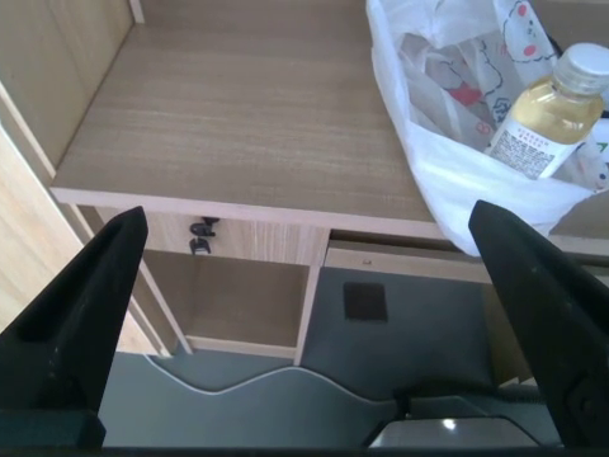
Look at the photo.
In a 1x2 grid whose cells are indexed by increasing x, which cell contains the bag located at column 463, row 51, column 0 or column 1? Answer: column 1
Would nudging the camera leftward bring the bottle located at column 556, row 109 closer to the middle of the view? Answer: no
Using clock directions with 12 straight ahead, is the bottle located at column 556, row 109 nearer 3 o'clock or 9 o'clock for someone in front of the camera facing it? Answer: 9 o'clock
